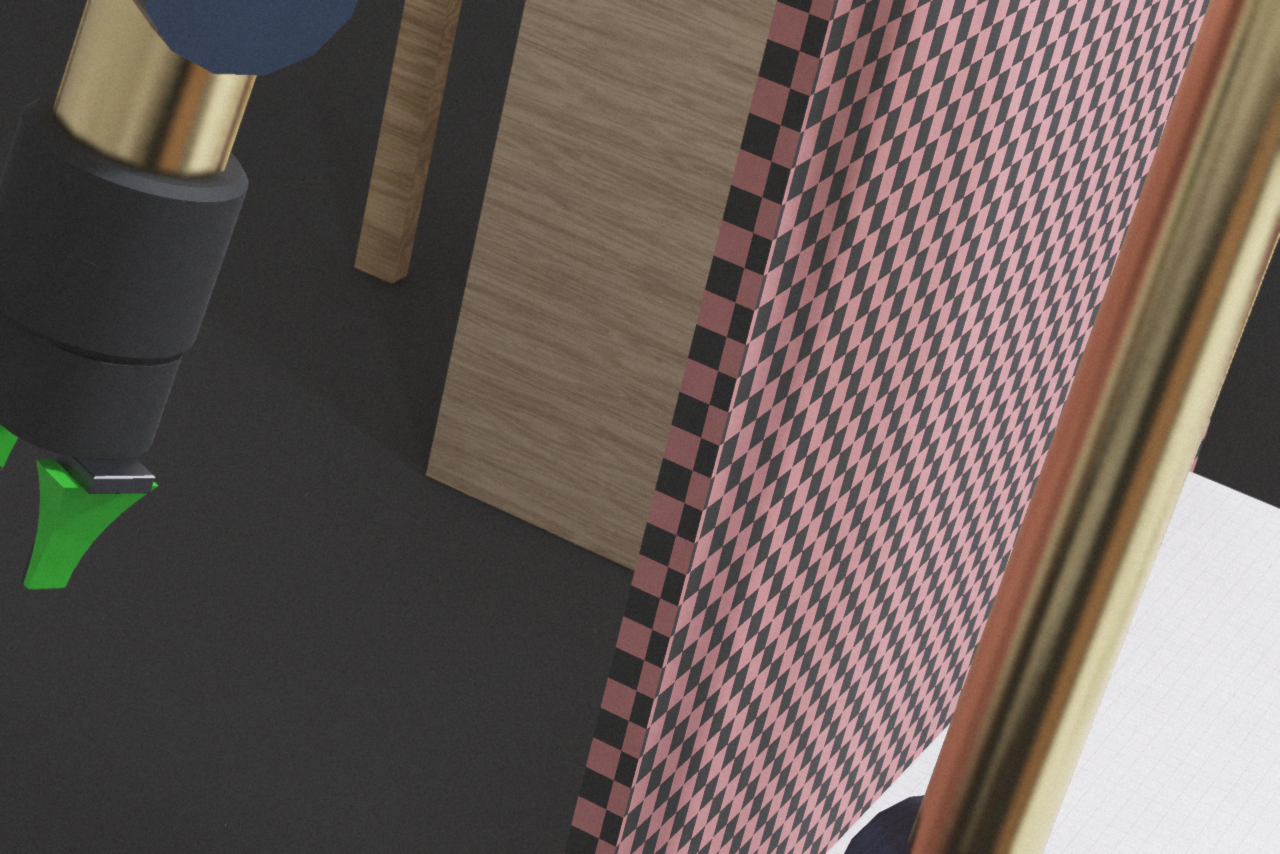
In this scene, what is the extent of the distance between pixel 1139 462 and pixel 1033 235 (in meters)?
0.278

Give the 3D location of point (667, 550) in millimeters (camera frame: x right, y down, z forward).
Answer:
(10, 45, 1121)

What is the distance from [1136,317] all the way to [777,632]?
235mm

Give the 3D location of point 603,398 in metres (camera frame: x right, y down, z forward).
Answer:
(-0.036, -0.028, 2.995)

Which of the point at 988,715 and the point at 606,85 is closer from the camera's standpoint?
the point at 988,715

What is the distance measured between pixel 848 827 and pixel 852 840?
0.272m

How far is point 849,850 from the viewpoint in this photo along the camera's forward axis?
4.057 ft

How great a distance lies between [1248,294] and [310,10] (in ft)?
1.315

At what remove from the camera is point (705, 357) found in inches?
42.82

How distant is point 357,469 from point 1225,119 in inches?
83.13

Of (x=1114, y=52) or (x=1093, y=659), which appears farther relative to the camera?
(x=1114, y=52)

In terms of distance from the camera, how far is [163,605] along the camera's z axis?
2804mm

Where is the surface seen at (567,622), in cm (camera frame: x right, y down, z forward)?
(-6.9, 18.7, 293.3)

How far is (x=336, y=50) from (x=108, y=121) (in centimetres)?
331.3

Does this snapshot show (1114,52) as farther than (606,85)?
No

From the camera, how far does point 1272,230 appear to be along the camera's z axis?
108.5 centimetres

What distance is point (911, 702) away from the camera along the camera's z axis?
4.992 ft

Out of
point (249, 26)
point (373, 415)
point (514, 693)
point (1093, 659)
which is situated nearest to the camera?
point (249, 26)

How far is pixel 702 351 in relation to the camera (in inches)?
42.81

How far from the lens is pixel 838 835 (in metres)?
1.494

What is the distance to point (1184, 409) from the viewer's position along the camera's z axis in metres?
1.109

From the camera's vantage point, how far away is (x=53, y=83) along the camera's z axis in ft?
12.546

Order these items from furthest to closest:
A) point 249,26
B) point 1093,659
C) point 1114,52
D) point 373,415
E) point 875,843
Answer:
1. point 373,415
2. point 1114,52
3. point 875,843
4. point 1093,659
5. point 249,26
